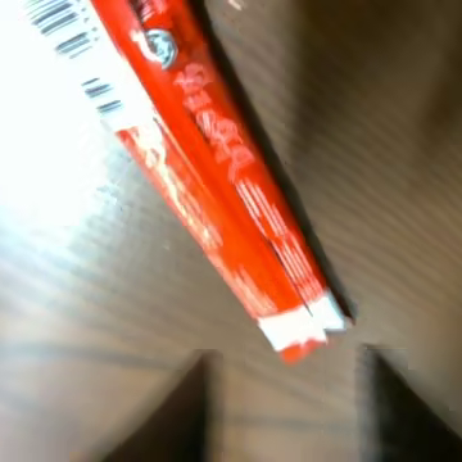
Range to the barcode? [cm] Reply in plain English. Depth: 8.5 cm.
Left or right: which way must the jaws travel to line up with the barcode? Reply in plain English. Pretty sure it's left.
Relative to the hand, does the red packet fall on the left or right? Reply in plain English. Pretty sure it's left.
